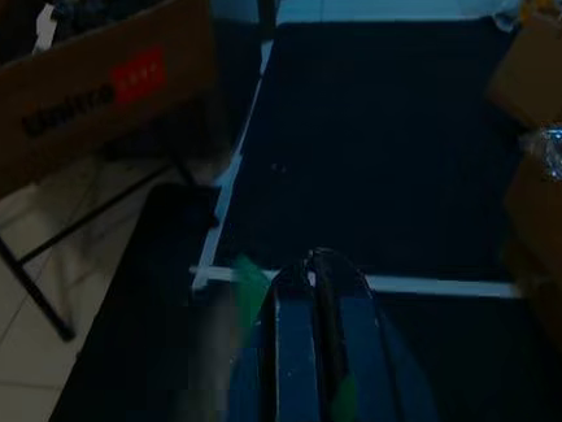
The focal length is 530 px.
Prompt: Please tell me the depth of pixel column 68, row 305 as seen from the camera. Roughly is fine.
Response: about 115 cm

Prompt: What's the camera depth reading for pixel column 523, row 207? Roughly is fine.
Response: about 93 cm

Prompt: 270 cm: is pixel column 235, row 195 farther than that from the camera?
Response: no

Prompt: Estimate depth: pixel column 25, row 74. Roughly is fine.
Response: about 73 cm

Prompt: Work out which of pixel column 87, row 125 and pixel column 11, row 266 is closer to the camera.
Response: pixel column 87, row 125

